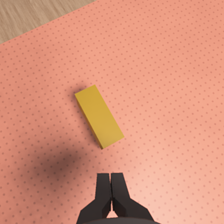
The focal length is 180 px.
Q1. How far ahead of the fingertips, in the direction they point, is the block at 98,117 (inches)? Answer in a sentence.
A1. The gripper's remaining advance to be level with the block at 98,117 is 3.3 in.

